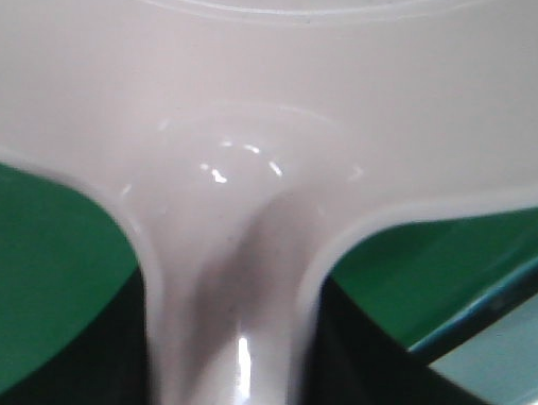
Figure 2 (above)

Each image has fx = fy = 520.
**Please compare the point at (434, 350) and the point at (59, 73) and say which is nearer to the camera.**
The point at (59, 73), it seems.

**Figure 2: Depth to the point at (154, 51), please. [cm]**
I'd say 11.4 centimetres.

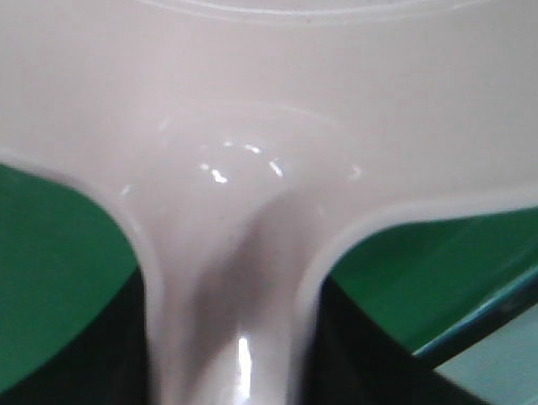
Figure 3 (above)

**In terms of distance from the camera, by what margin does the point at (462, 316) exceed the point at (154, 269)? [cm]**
Close to 9.4 centimetres.

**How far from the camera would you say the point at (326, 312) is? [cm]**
I'd estimate 9.9 centimetres.

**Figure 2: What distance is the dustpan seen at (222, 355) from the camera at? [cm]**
That's 10.3 centimetres.

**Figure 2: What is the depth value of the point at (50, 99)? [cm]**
10.8 centimetres.

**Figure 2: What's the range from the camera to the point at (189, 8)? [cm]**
The point at (189, 8) sits about 11.5 centimetres away.

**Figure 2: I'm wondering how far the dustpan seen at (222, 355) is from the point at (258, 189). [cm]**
They're about 3.3 centimetres apart.

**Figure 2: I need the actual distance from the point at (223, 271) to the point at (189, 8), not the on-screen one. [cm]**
It's about 5.9 centimetres.

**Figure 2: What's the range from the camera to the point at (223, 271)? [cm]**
About 10.5 centimetres.

